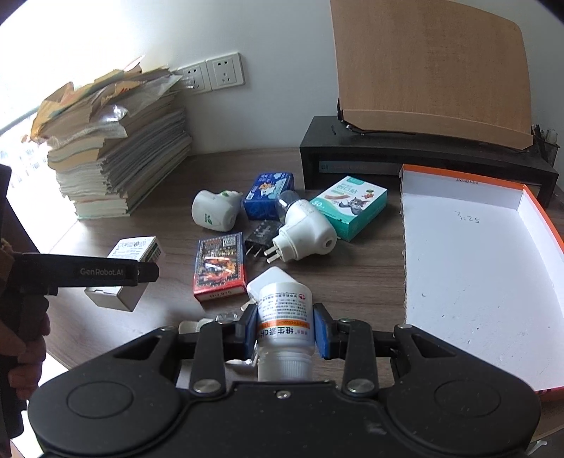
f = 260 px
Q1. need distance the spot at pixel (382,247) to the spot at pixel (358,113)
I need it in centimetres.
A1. 22.9 centimetres

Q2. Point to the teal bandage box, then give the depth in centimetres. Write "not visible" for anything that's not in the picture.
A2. (353,206), 32.1 centimetres

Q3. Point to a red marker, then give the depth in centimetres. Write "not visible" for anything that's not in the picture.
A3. not visible

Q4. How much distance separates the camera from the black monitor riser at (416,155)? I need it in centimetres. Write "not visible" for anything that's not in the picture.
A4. 33.8 centimetres

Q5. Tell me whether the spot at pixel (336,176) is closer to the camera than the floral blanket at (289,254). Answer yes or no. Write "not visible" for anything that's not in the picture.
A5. not visible

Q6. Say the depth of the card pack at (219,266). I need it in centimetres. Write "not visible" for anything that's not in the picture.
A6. 28.7 centimetres

